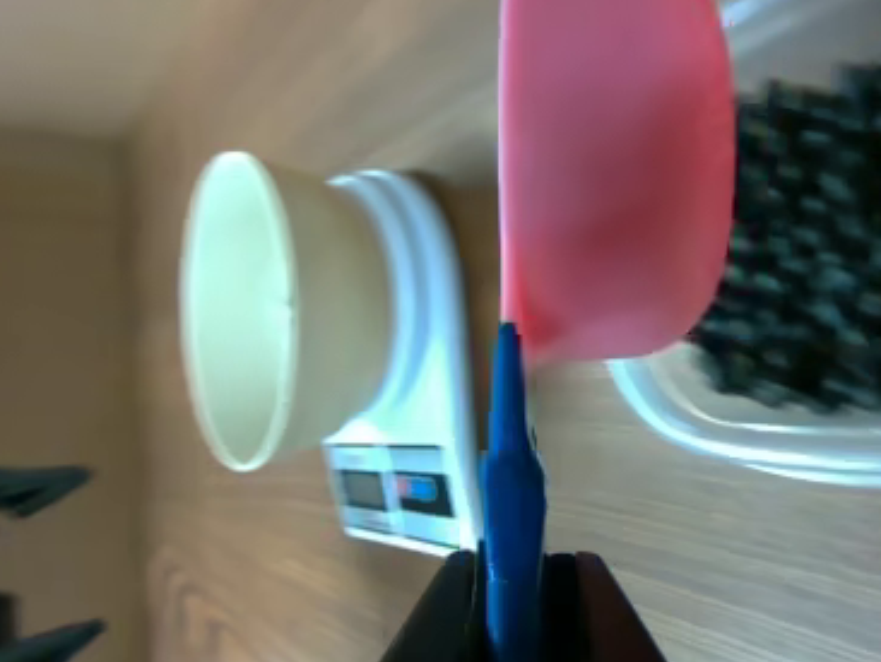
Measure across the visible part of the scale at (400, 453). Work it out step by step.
True size ≈ 21.6 cm
Opposite edges: (382, 170), (406, 548)
Size in pixels = √((406 - 382)² + (548 - 170)²) = 379 px
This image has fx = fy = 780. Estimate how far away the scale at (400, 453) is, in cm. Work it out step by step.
Distance from the camera = focal length × true size / size in pixels = 780 × 21.6 / 379 = 44.5 cm
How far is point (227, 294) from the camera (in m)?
0.482
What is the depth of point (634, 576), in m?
0.332
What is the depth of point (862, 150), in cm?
18.7
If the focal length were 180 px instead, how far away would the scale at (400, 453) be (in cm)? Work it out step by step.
Distance from the camera = focal length × true size / size in pixels = 180 × 21.6 / 379 = 10.3 cm
